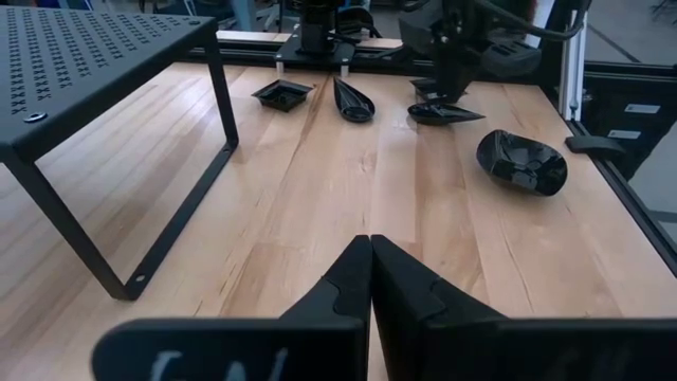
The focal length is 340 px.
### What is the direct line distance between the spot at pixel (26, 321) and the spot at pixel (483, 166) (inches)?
15.5

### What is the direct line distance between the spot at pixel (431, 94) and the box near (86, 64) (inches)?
16.0

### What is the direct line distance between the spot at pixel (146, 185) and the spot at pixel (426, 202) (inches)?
11.0

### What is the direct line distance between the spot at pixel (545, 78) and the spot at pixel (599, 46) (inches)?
137.3

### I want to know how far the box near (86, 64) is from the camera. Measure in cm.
22.3

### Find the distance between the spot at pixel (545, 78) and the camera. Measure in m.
0.524

